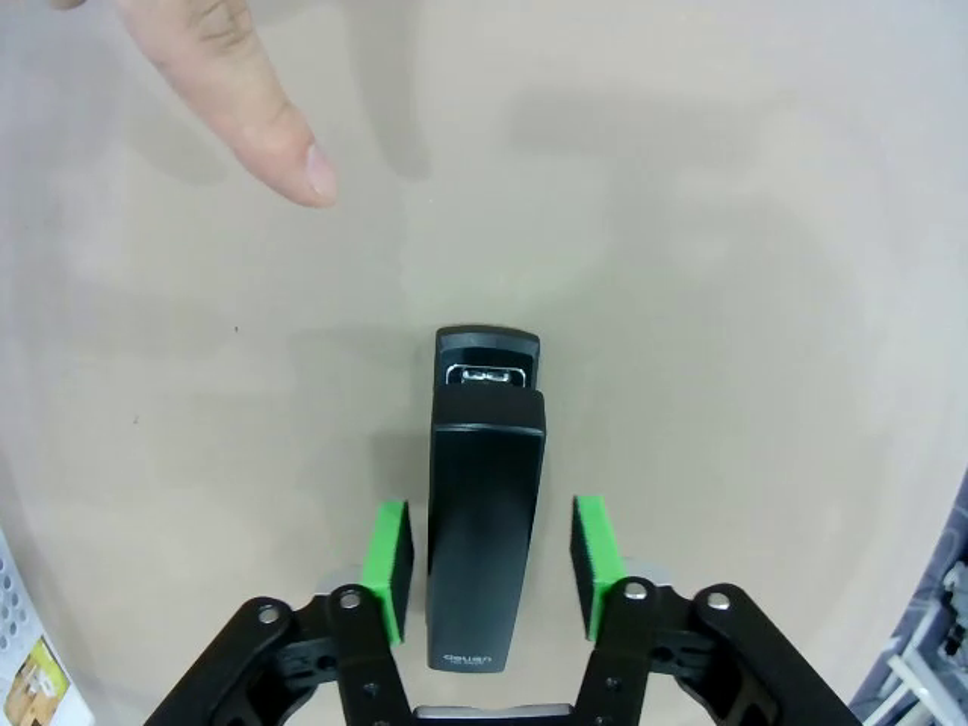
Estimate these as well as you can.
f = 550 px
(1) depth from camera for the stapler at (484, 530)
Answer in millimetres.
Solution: 137 millimetres
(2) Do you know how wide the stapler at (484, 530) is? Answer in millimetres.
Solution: 27 millimetres
